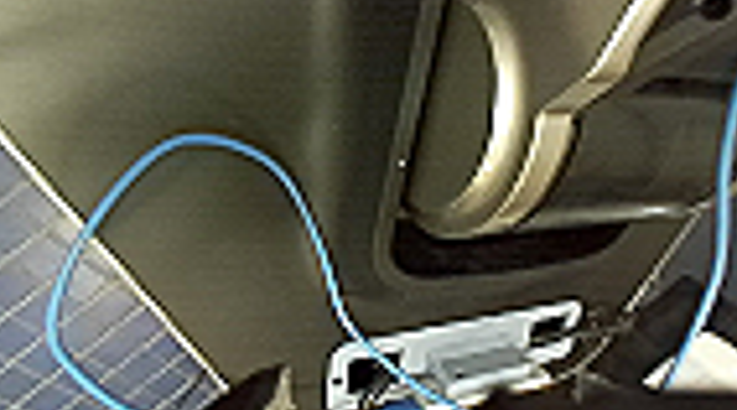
The point at (121, 241) lies at roughly 206 mm from the camera.
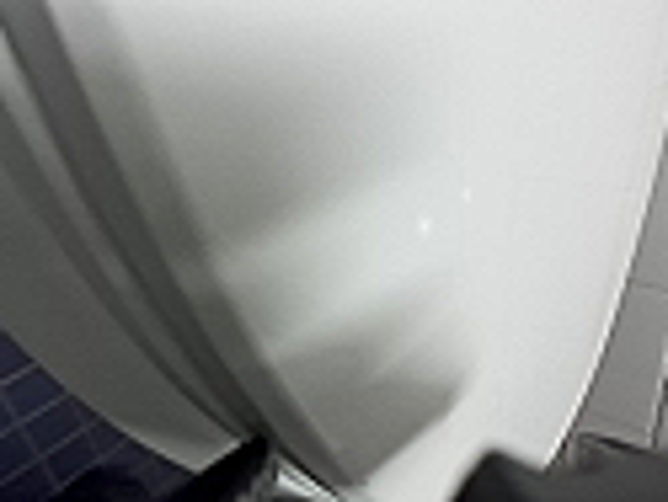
The point at (2, 424) lies at roughly 484 mm from the camera.
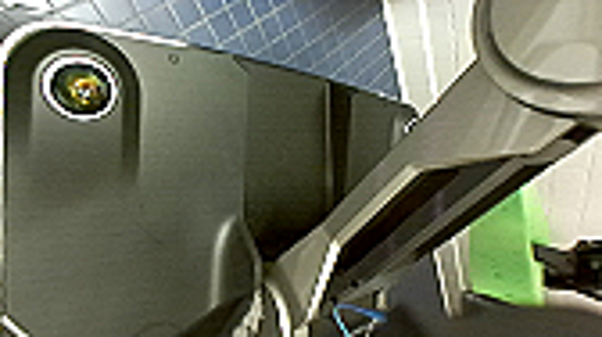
The point at (335, 274) lies at roughly 336 mm from the camera.
